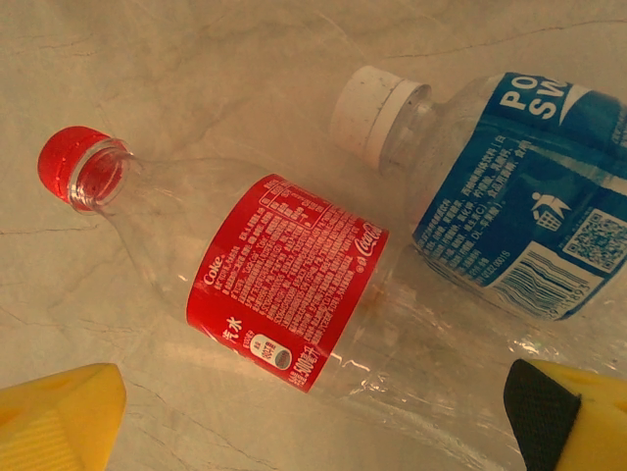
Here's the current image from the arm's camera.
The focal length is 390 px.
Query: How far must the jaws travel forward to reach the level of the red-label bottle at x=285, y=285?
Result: 2.4 cm.
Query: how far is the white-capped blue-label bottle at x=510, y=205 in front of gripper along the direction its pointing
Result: 2.0 cm.
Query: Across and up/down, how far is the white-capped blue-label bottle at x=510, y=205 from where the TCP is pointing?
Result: Right 4.8 cm, up 3.8 cm.
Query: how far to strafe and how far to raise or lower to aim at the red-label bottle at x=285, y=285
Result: Left 0.8 cm, up 1.2 cm.
